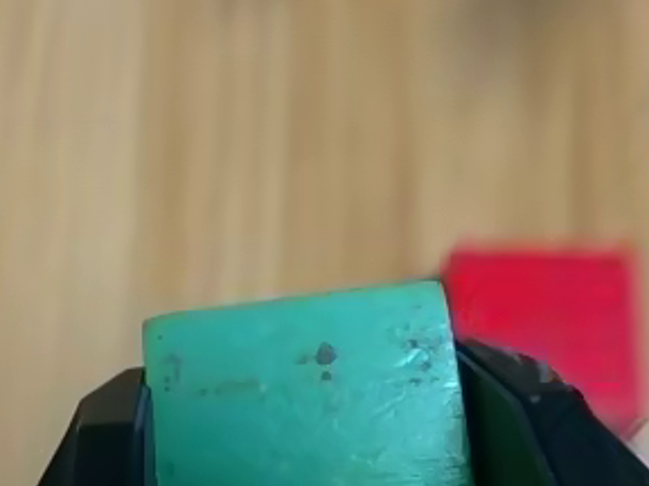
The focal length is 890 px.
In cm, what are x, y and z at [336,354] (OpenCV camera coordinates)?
(0.1, 1.4, 11.2)

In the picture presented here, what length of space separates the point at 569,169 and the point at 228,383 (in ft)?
0.554

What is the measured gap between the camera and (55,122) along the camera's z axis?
0.871ft

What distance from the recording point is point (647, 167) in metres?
0.256

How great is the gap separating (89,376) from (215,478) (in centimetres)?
12.9

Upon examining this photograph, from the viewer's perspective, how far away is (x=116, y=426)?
99mm

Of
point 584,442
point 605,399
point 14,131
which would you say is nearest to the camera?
point 584,442

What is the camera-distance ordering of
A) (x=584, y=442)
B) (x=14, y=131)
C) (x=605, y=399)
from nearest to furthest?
1. (x=584, y=442)
2. (x=605, y=399)
3. (x=14, y=131)

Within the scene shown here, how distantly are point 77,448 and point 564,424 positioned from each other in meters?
0.053

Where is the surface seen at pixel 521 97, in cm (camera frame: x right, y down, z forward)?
(5.4, -4.0, 26.8)

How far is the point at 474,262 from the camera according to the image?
20.1 centimetres

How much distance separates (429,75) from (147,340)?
178mm

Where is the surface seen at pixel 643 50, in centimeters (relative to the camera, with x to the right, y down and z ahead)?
(8.8, -5.3, 27.5)

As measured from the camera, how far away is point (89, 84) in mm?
272

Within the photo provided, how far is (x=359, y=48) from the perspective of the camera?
27.8cm

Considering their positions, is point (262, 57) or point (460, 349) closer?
point (460, 349)

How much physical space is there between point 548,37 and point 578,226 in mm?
63

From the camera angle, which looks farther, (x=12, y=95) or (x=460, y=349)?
(x=12, y=95)

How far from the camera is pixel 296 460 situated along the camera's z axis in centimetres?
10.6

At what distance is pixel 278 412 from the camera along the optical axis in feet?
0.356

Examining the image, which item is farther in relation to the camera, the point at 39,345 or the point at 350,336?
the point at 39,345

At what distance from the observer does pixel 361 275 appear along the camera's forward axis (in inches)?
9.47

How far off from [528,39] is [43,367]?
168 mm
